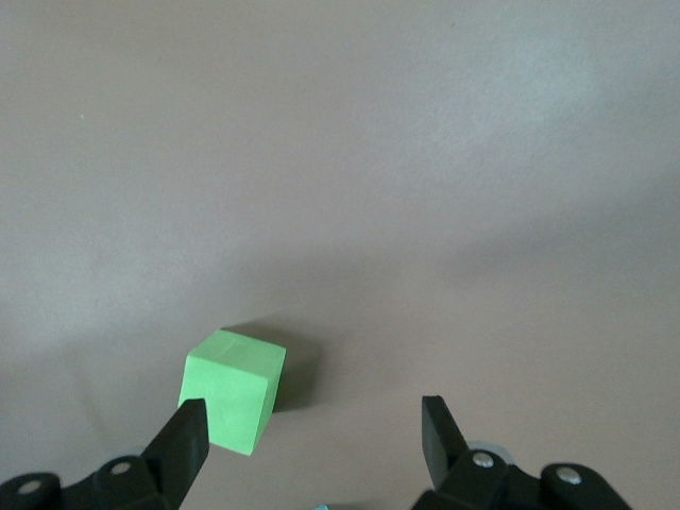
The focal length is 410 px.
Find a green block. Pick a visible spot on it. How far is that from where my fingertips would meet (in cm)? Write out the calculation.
Where the fingertips would meet: pixel (315, 406), depth ≈ 16.4 cm
Green block: pixel (232, 371), depth ≈ 28.0 cm
Forward = object depth − fingertip depth = 28.0 − 16.4 = 11.6 cm
Right of the fingertips ≈ -6.5 cm
Down from the fingertips ≈ 1.9 cm
Straight-line distance = √(forward² + right² + down²) = √(11.6² + (-6.5)² + 1.9²) = 13.4 cm
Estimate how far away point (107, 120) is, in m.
0.326
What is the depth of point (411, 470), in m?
0.345
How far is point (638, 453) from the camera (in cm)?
32.5
